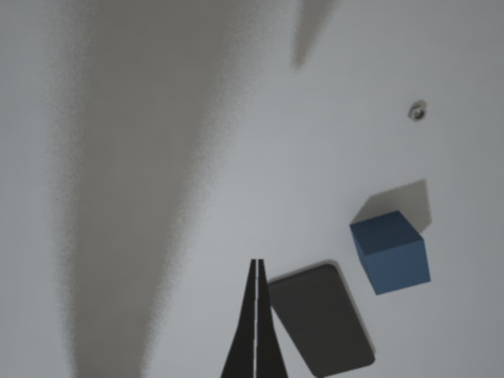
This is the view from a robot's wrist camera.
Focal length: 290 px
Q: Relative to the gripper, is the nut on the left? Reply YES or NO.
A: NO
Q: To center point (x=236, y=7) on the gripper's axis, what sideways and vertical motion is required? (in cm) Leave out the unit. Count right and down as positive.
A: [-1.5, -11.5]
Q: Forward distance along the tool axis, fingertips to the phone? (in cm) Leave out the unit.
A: 10.5
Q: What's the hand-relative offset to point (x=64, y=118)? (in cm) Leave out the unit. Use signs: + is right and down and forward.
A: [-14.2, -4.7, 10.6]
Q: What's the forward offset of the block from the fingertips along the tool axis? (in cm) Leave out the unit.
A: 7.0
